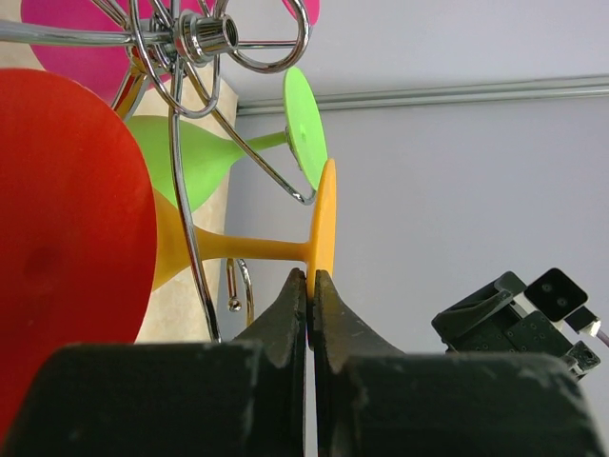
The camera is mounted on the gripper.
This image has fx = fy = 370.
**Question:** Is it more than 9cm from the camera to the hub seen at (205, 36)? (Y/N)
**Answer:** Y

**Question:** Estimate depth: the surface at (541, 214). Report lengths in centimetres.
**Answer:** It's about 72.6cm away.

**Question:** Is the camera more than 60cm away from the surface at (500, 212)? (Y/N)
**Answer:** Y

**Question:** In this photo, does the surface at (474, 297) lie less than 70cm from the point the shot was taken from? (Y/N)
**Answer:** Y

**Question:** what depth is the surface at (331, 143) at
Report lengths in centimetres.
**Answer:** The surface at (331, 143) sits about 87.2cm away.

